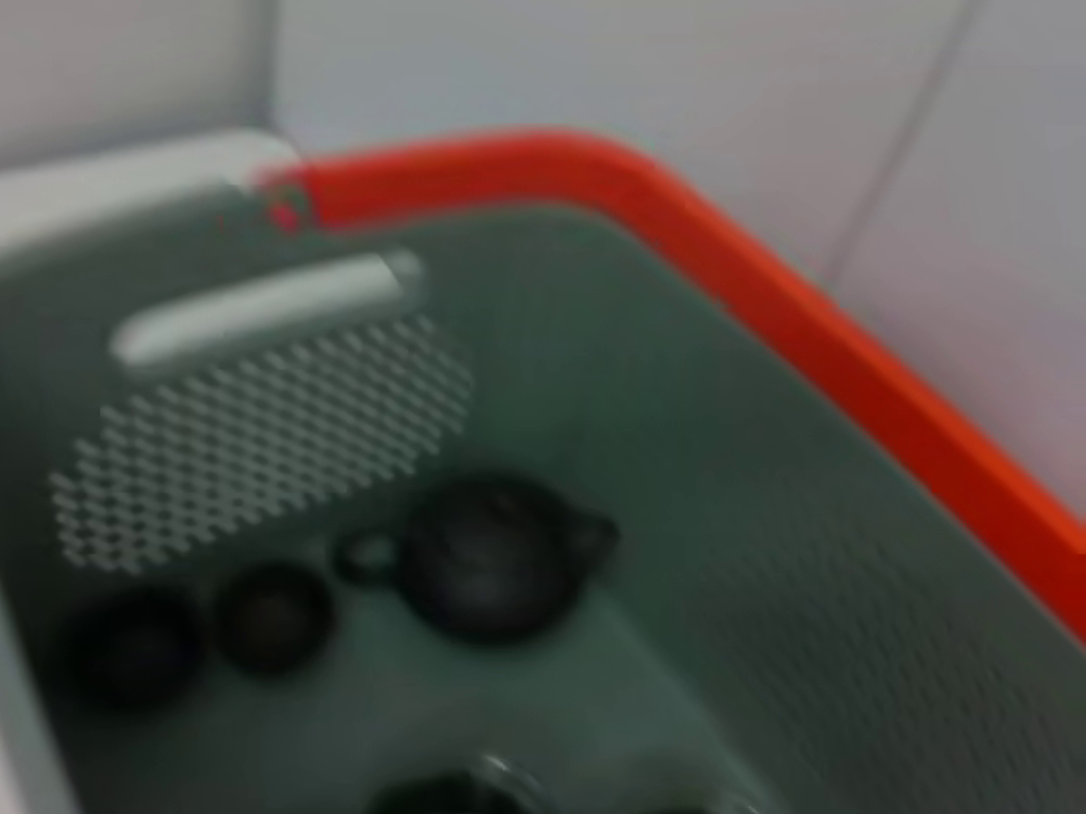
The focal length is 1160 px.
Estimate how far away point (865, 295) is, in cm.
43.8
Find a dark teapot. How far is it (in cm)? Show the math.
Pixel: (490, 557)
Endpoints: (436, 626), (511, 476)
Size in the image = √((511 − 436)² + (626 − 476)²) = 168 px
True size ≈ 6.8 cm
Distance = focal length × true size ÷ size in the image = 1160 × 6.8 ÷ 168 = 47.0 cm
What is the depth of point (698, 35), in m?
0.465
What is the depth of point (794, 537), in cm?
41.2
